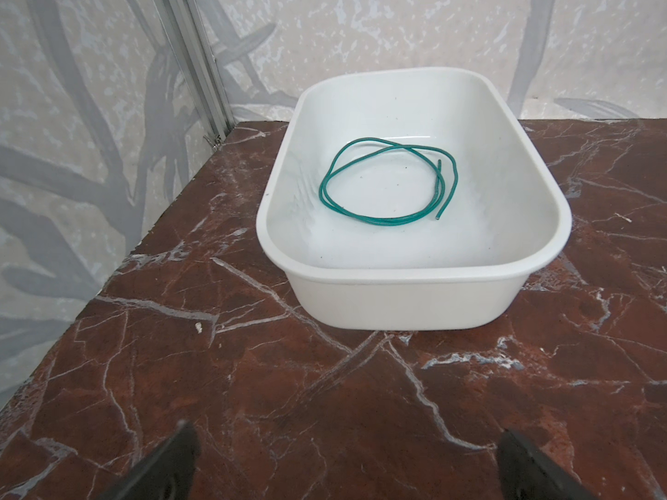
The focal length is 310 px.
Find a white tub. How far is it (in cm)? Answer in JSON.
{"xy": [424, 275], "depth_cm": 13.9}
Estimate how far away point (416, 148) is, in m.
0.308
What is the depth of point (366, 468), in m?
0.150
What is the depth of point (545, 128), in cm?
33.2
